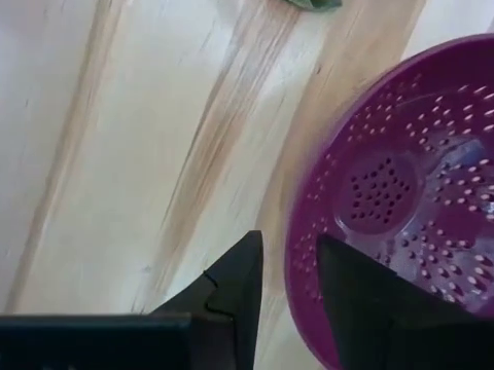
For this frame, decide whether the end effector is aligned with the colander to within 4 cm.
No.
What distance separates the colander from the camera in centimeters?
It's roughly 17.7 cm from the lens.
